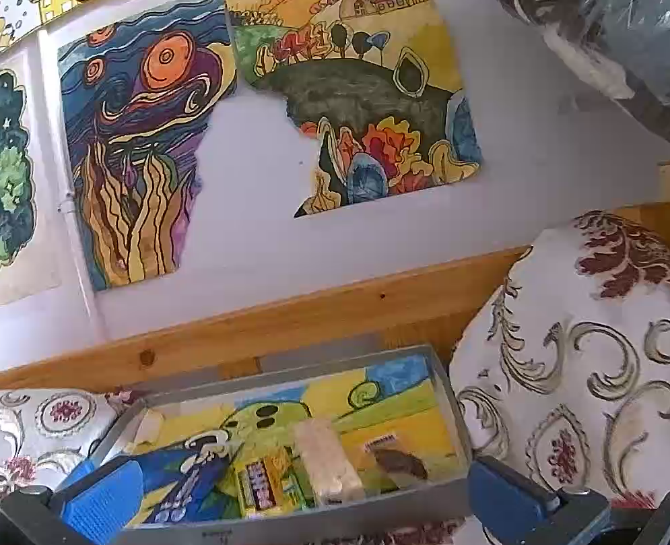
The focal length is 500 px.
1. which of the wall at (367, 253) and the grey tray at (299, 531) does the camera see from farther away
wall
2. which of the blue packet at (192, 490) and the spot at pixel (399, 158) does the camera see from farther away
spot at pixel (399, 158)
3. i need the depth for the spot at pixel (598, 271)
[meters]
0.363
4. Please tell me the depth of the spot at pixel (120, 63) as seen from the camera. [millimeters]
610
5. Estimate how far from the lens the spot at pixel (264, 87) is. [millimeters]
604
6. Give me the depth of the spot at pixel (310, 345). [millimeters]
560
